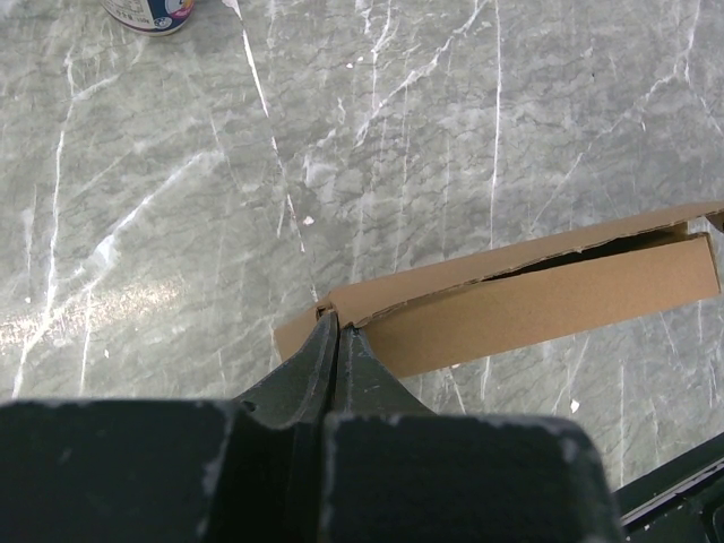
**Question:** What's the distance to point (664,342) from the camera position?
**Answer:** approx. 374 mm

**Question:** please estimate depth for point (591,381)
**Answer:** approx. 345 mm

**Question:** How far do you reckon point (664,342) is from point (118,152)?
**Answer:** approx. 440 mm

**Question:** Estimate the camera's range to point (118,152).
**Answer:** approx. 265 mm

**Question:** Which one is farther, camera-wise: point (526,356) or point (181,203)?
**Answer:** point (526,356)

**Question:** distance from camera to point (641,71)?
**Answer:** approx. 412 mm

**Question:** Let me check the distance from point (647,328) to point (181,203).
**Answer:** approx. 377 mm

